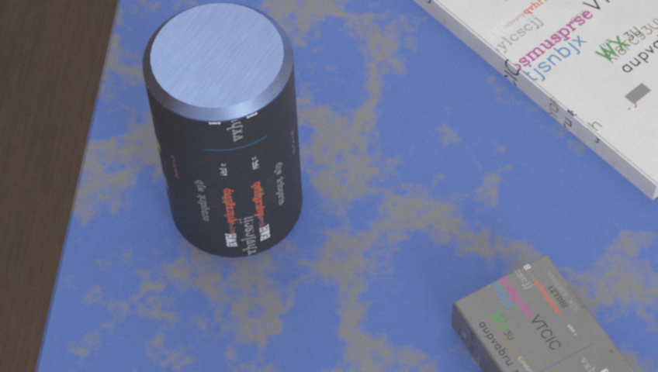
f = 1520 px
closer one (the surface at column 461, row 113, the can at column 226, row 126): The can at column 226, row 126.
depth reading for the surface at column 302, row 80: 0.803 metres.
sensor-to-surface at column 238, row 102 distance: 0.644 metres.
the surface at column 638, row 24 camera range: 0.802 metres.
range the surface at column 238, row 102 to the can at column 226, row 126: 0.012 metres.
